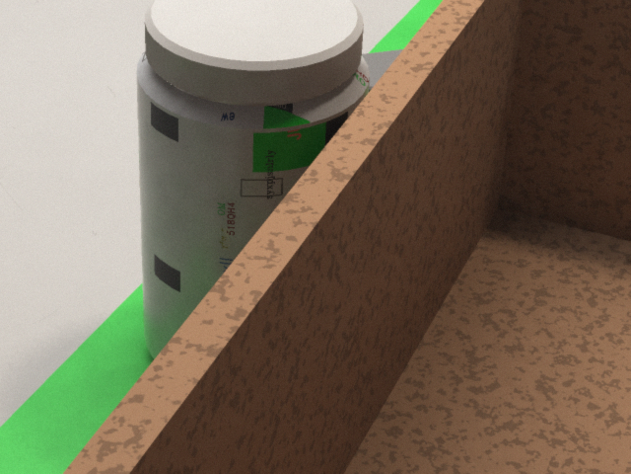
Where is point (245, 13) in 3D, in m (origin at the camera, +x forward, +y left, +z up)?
(0.484, 0.022, 0.069)

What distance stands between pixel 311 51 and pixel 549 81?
6.16 inches

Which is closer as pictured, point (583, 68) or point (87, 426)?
point (87, 426)

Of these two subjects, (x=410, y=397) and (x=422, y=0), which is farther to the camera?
(x=422, y=0)

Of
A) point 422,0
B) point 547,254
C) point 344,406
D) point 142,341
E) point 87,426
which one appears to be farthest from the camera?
point 422,0

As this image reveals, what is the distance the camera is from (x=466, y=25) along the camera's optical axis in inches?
19.90

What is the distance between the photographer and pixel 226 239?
488 mm

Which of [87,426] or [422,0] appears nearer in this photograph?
[87,426]

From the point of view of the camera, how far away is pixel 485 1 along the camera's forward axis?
522mm

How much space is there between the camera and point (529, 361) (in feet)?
1.803

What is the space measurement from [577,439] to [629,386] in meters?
0.036

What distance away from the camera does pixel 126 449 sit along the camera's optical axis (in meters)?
0.332

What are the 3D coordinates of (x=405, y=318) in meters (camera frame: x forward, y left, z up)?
(0.526, -0.030, -0.027)

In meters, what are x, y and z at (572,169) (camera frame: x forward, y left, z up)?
(0.608, -0.100, 0.026)

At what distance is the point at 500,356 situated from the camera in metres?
0.551

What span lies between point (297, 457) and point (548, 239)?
206 millimetres

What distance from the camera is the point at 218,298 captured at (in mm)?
377

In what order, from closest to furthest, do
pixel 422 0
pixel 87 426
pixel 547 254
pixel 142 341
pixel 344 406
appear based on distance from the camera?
1. pixel 344 406
2. pixel 87 426
3. pixel 142 341
4. pixel 547 254
5. pixel 422 0

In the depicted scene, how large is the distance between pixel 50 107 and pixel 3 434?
0.220m

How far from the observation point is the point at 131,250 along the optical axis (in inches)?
23.82

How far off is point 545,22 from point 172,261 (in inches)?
6.91

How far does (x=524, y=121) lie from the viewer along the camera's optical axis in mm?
605

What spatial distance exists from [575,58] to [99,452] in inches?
12.24
